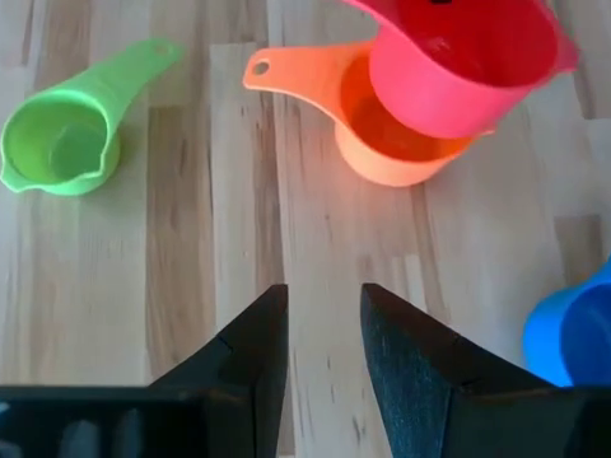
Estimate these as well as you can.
If you tore the picture into two strips with a vertical tear separating the green cup at <57, 139> from the light blue cup at <610, 330>, which strip would the light blue cup at <610, 330> be on, the right or left strip?
=> right
If a finger tracing straight across the picture must touch the green cup at <57, 139> before the light blue cup at <610, 330>, does it start from the left or right?
=> left
A horizontal line sweeps down the photo from the top edge. Which of the green cup at <57, 139> or the light blue cup at <610, 330> does it touch first?
=> the green cup
